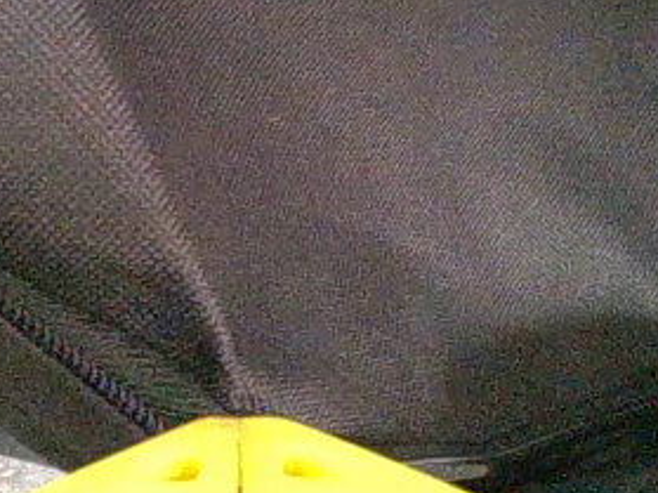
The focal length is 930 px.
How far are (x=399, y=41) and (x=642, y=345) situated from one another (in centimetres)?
8.7

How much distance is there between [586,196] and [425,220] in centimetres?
4.8

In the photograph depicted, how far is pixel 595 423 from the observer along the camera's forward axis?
0.669 ft

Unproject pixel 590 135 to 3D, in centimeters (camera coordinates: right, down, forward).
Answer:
(6.3, -2.8, 23.2)

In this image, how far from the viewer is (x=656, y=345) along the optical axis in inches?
8.68

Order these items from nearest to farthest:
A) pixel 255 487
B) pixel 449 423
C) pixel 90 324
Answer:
1. pixel 255 487
2. pixel 90 324
3. pixel 449 423

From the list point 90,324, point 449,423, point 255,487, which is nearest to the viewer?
point 255,487

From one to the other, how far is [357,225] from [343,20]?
0.046 metres

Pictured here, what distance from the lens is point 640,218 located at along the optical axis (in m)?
0.231

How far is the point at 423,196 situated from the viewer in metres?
0.202

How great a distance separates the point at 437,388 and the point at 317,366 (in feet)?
0.093

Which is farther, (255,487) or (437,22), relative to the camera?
(437,22)

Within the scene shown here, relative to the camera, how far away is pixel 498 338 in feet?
0.662

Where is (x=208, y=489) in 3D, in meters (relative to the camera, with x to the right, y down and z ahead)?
(-0.010, 0.020, 0.079)

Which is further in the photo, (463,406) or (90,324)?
(463,406)

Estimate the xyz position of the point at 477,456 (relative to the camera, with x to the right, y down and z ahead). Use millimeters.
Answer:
(28, 40, 189)

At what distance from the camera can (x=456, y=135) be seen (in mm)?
211

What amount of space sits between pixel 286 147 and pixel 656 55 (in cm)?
11.7

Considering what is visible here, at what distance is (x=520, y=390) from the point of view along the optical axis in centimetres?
20.0

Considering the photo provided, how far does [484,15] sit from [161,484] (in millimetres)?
169

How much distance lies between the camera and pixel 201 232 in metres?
0.167

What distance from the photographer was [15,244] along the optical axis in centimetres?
11.3

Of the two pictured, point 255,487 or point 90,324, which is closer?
point 255,487
